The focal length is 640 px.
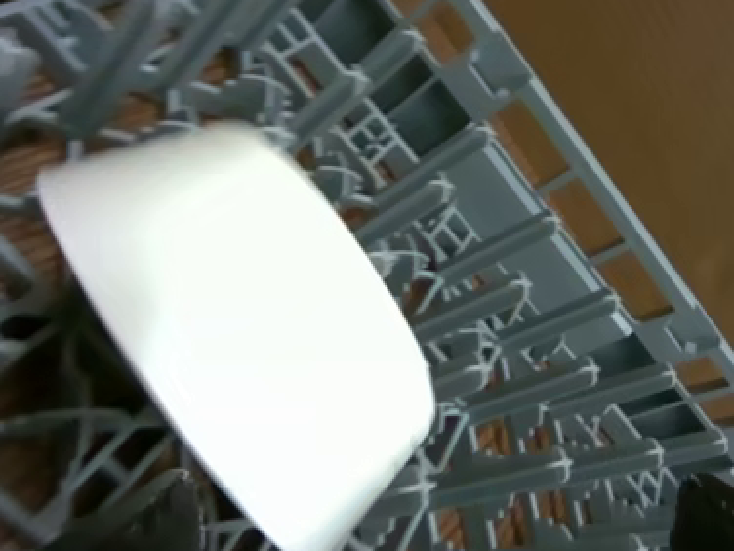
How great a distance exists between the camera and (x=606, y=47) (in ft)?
1.352

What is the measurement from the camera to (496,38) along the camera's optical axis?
310mm

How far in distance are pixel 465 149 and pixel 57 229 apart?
8.54 inches

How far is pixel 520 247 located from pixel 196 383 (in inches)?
8.70

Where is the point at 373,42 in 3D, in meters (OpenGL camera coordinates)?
(0.004, 0.125, -0.339)

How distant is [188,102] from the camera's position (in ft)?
0.889

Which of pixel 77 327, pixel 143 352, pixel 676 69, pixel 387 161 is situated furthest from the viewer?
pixel 676 69

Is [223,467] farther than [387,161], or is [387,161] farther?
[387,161]

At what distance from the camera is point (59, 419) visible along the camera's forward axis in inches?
7.90

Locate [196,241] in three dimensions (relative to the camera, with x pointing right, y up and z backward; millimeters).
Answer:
(-38, 8, -146)

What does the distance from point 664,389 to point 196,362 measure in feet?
1.053

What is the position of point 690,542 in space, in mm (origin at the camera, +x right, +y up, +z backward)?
(46, -38, -86)

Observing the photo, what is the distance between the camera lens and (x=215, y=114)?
0.284 meters

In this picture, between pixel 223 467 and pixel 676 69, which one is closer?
pixel 223 467

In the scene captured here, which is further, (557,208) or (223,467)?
(557,208)

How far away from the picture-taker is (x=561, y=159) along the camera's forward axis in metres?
0.336

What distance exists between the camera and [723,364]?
0.346m

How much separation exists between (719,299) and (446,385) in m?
0.279

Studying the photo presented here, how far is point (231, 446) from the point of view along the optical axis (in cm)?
13.4

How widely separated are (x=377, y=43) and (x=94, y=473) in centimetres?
24.2

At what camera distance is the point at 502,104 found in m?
0.321

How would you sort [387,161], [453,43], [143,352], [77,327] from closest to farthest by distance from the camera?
[143,352]
[77,327]
[453,43]
[387,161]

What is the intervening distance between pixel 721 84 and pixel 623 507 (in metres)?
0.268
